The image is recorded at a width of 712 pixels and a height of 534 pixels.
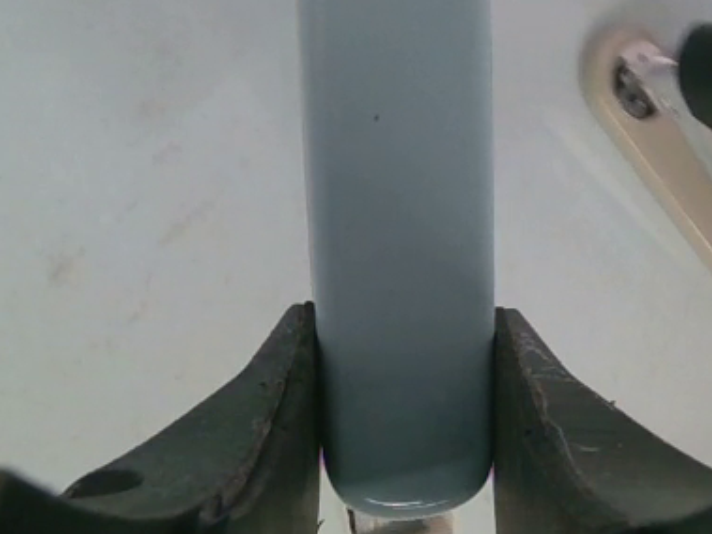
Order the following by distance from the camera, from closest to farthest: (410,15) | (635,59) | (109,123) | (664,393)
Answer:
1. (410,15)
2. (109,123)
3. (635,59)
4. (664,393)

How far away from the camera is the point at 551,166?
0.28 metres

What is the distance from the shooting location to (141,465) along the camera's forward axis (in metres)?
0.08

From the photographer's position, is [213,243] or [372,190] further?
[213,243]

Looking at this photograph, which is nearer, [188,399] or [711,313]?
[188,399]

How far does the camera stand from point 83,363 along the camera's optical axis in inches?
8.65

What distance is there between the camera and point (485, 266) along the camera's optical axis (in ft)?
0.40

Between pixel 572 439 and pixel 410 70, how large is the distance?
0.184 feet

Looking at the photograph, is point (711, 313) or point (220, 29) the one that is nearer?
point (220, 29)

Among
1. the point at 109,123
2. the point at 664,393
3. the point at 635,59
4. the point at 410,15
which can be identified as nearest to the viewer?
the point at 410,15

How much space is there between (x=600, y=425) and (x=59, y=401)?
16.6 cm

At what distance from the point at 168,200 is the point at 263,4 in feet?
0.20

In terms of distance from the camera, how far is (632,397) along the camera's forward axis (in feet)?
0.99

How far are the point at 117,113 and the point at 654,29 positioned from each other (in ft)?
0.64

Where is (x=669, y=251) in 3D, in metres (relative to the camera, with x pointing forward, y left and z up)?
(0.304, -0.122, 0.006)

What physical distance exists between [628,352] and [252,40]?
17.7cm

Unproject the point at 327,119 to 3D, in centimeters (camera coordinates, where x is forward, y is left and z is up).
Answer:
(11.6, 0.4, 2.1)

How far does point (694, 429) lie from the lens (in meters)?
0.32

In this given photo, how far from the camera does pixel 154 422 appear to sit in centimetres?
22.9

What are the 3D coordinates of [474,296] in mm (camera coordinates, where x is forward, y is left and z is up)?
(123, -18, -4)

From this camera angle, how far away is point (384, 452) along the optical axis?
0.13 metres

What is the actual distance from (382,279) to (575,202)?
18.0 cm

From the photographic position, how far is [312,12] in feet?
0.37
